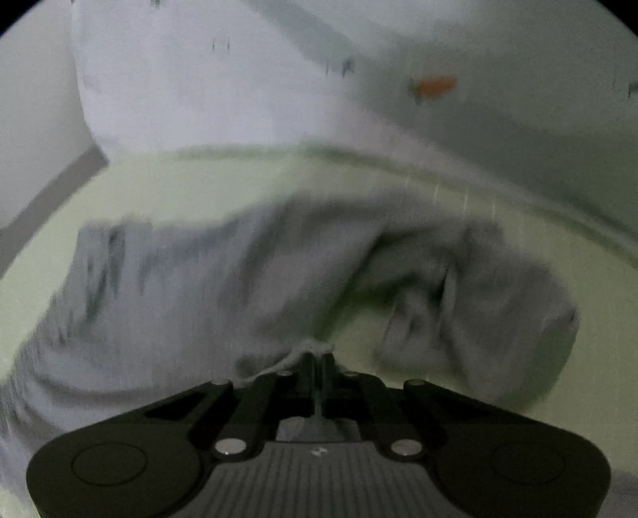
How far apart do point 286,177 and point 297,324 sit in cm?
18.1

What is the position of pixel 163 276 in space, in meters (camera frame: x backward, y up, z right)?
(-0.233, 0.006, -0.137)

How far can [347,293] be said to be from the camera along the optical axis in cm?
22.7

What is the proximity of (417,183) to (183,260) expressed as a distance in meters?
0.26

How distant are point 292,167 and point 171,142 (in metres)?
0.22

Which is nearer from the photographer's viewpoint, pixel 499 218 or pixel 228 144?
pixel 499 218

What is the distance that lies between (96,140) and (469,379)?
657mm

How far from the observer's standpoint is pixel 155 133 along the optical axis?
1.224 feet

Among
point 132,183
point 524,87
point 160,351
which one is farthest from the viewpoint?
point 132,183

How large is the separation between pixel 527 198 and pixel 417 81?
0.21 m

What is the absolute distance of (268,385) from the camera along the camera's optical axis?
90 millimetres

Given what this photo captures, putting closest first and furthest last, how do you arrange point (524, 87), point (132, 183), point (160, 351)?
point (160, 351), point (524, 87), point (132, 183)

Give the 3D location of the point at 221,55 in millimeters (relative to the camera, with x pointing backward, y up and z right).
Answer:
(-320, 339, -146)

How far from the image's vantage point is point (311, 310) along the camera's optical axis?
214mm

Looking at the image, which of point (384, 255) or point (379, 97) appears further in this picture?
point (379, 97)

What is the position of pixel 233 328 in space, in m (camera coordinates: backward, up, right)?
(-0.205, -0.032, -0.062)

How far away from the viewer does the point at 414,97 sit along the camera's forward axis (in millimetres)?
311

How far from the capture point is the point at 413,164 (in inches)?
13.14

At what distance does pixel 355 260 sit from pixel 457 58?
0.29 meters

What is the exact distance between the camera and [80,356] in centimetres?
18.6

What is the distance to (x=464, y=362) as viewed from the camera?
18.3 centimetres

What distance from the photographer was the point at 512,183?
32.9 cm

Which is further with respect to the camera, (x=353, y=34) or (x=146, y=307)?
(x=353, y=34)
